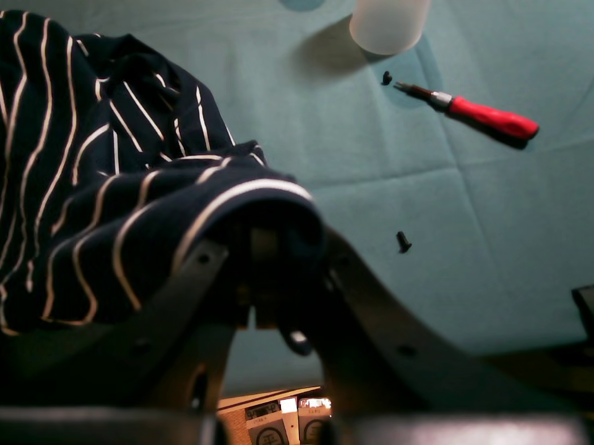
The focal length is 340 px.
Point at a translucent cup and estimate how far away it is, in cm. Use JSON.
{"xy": [388, 25], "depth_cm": 36.3}
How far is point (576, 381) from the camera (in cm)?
27.5
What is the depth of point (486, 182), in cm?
32.7
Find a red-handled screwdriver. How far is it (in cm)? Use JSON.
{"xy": [490, 117], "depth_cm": 33.7}
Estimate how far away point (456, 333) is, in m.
0.282
